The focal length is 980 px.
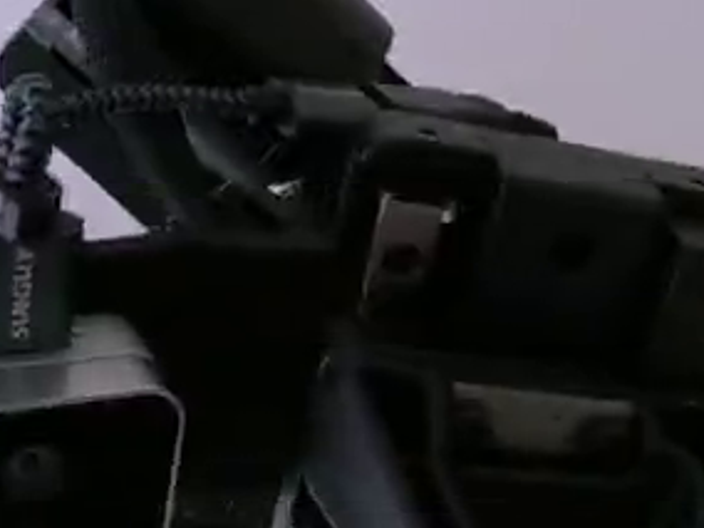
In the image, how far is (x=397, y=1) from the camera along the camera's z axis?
2.692 ft

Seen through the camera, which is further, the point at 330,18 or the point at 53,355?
the point at 330,18

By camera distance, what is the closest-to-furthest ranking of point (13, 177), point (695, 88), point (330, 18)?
point (13, 177), point (330, 18), point (695, 88)

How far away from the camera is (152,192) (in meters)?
0.223

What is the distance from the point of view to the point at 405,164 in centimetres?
14.2

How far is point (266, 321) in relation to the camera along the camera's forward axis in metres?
0.159

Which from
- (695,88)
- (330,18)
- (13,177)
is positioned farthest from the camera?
(695,88)

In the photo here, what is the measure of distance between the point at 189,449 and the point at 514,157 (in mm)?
73

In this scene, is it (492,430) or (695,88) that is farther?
(695,88)

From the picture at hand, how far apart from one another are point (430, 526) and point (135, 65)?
0.119 m

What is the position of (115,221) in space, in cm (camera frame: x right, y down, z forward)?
(-20.0, -3.6, 85.8)

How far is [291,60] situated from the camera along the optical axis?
20.4 cm

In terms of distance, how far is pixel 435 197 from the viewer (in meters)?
0.144

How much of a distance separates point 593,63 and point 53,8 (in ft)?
2.273

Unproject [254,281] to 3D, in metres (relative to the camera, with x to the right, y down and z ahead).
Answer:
(-0.015, 0.003, 0.157)

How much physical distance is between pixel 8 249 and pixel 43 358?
17 millimetres

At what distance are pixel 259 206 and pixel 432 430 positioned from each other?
8.9 centimetres

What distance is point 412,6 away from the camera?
2.697 feet

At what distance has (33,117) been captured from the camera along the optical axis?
0.130 meters

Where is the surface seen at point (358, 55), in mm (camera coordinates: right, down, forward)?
(2, -45, 210)

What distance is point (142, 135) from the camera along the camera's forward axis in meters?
0.211

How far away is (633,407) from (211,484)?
2.95 inches
